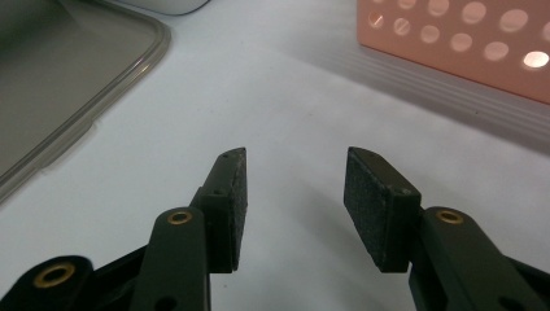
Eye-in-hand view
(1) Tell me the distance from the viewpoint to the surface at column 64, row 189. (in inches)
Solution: I'd estimate 6.6 in.
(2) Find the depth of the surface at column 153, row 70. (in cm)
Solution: I'd say 21.1 cm.
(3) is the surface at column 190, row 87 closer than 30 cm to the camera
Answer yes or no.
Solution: yes
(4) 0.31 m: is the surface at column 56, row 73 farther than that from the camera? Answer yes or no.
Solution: no
